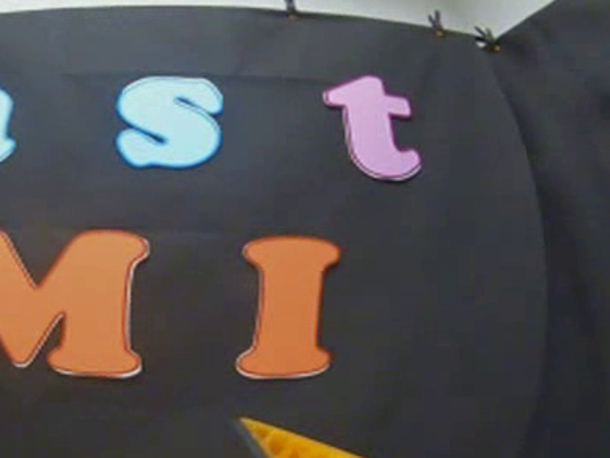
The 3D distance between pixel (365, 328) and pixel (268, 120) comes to 42.0 cm.
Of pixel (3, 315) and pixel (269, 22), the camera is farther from pixel (269, 22).
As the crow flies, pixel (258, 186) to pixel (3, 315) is 46.5 cm.
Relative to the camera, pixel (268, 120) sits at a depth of 86.7 cm.
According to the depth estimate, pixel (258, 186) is 83.0 cm from the camera.
